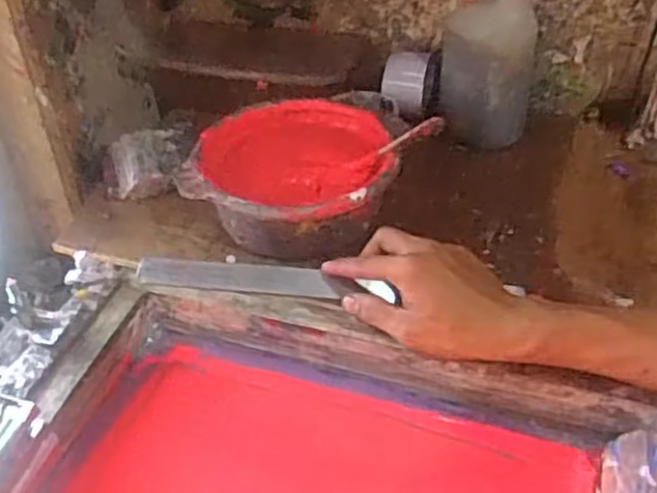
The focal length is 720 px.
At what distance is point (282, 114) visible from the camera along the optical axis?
74.9 cm

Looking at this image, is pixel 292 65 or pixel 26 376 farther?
pixel 292 65

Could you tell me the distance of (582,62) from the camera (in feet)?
2.733

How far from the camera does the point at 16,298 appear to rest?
54.7cm

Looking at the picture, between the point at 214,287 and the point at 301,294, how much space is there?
7.4 cm

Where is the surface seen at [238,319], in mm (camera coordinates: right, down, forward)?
(-75, 58, 584)

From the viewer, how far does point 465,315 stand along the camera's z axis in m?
0.520

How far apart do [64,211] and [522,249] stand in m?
0.509

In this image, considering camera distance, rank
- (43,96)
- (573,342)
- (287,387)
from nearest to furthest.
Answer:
(573,342) < (287,387) < (43,96)

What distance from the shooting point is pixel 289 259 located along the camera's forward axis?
689mm

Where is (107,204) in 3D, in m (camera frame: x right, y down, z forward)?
(-0.240, -0.046, 0.760)

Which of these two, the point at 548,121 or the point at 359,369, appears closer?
the point at 359,369

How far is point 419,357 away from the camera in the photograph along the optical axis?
54.8 cm

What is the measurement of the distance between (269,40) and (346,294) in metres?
0.460

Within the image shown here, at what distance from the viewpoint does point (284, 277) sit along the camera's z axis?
1.951 feet

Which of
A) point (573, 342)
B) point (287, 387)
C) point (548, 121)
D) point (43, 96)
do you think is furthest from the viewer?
point (548, 121)

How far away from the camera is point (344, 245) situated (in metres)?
0.692

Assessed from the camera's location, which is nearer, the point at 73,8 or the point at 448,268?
the point at 448,268

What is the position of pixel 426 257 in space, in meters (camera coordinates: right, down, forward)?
(0.070, 0.007, 0.535)

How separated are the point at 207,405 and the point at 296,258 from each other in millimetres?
189

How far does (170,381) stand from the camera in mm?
567

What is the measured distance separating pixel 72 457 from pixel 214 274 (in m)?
0.181

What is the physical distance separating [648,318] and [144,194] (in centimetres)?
49.7
